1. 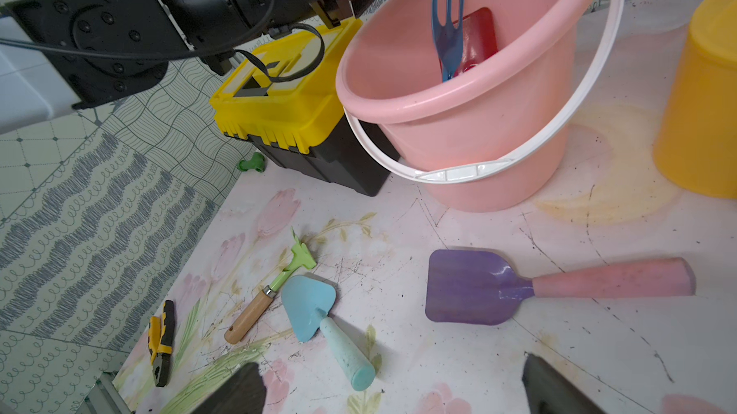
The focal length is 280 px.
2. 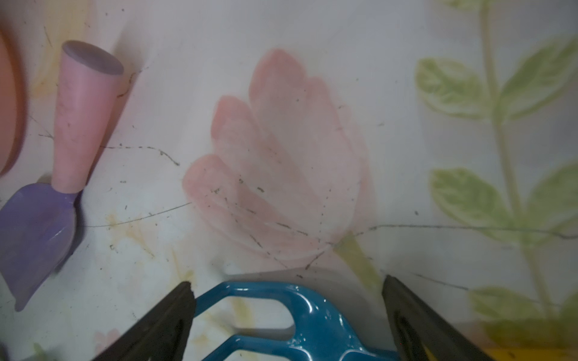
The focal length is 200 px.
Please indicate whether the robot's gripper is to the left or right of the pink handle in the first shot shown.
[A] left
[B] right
A
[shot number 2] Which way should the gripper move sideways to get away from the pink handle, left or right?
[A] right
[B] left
A
